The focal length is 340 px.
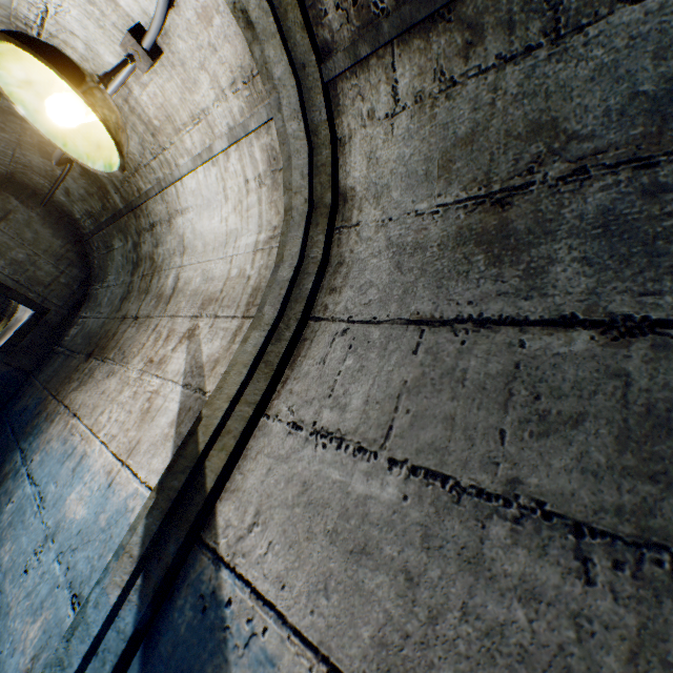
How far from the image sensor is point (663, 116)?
0.62 m

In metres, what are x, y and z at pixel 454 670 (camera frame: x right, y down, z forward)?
(0.16, 0.45, 0.46)

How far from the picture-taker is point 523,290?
70cm

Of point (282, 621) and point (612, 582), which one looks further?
point (282, 621)

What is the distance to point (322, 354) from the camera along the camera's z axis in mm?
975

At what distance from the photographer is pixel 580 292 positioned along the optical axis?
0.63 meters

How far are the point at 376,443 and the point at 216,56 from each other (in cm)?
155

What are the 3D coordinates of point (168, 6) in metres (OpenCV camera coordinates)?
(-0.53, -1.04, 1.06)

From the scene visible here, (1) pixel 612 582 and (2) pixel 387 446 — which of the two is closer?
(1) pixel 612 582

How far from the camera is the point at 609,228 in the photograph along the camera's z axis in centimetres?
64

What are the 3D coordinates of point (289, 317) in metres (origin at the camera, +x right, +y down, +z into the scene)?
(-0.15, -0.06, 1.11)

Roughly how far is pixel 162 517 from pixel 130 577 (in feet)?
0.45

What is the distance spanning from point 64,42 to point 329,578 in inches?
93.1

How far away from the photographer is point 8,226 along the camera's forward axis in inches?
123

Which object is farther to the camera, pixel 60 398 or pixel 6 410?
pixel 6 410

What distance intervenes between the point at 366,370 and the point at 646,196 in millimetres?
642

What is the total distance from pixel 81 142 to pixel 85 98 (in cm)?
41

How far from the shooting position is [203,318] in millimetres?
1601

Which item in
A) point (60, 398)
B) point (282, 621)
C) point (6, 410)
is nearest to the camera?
point (282, 621)

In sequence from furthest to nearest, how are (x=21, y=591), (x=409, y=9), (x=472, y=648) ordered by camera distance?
(x=21, y=591)
(x=409, y=9)
(x=472, y=648)

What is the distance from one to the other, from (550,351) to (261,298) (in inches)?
40.1

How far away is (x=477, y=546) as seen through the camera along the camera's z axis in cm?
52

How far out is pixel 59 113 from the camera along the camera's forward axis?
46.1 inches
